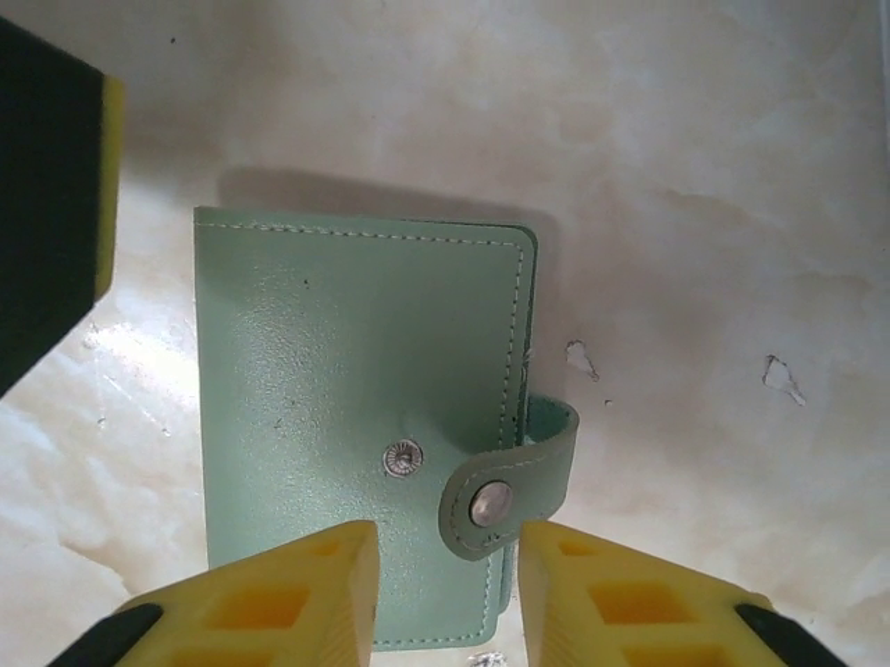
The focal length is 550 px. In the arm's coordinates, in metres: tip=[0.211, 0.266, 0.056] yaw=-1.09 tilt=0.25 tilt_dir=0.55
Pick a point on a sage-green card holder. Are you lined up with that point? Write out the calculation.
Sage-green card holder: at (348, 405)
Spot straight below the gripper: (449, 509)
Error right in the picture: about -0.023 m
Error up in the picture: about 0.014 m
Picture right, in the arm's axes = (cos(yaw), sin(yaw)) = (cos(-1.09), sin(-1.09)) = (0.462, -0.887)
Picture up, in the arm's axes = (-sin(yaw), cos(yaw)) = (0.887, 0.462)
Move = error right * picture right + error up * picture up = -0.023 * (0.462, -0.887) + 0.014 * (0.887, 0.462) = (0.002, 0.027) m
New position = tip + move = (0.211, 0.266) + (0.002, 0.027) = (0.213, 0.293) m
Length of the move = sqrt(0.002^2 + 0.027^2) = 0.027 m
Lined up (within 0.02 m)? 0.027 >= 0.02, so no
